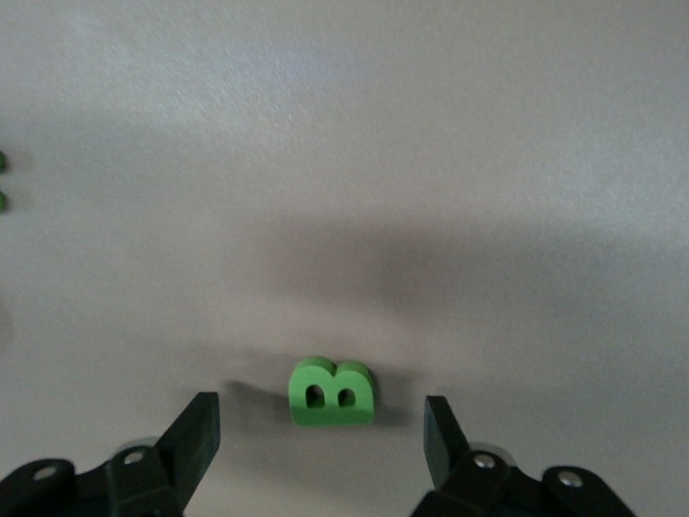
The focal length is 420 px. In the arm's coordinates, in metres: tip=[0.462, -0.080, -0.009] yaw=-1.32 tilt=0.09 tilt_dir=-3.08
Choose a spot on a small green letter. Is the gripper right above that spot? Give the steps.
Small green letter: at (328, 395)
Going straight down, the gripper lands at: (321, 420)
Offset right in the image ≈ 0.004 m
Offset up in the image ≈ 0.015 m
Image right, in the arm's axes = (cos(yaw), sin(yaw)) = (cos(-1.32), sin(-1.32)) = (0.248, -0.969)
Image up, in the arm's axes = (-sin(yaw), cos(yaw)) = (0.969, 0.248)
Move = offset right × image right + offset up × image up = 0.004 × (0.248, -0.969) + 0.015 × (0.969, 0.248) = (0.016, 0.000) m
New position = tip + move = (0.462, -0.080) + (0.016, 0.000) = (0.478, -0.080) m
Distance to move = √(0.016² + 0.000²) = 0.016 m
Lined up (within 0.02 m)? 0.016 < 0.02, so yes
